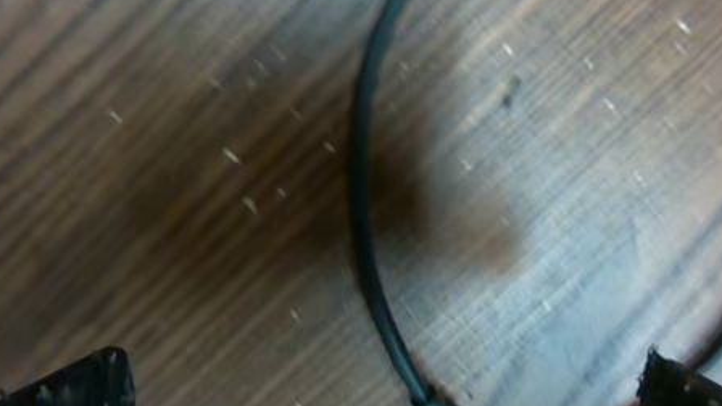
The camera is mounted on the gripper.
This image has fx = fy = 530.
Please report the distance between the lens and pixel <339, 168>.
~10.9 centimetres
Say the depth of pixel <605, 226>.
~11.8 centimetres
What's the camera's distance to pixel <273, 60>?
~10.2 centimetres
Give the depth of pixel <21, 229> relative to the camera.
~10.8 centimetres
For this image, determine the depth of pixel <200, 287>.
~11.5 centimetres
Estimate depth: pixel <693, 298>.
~12.6 centimetres
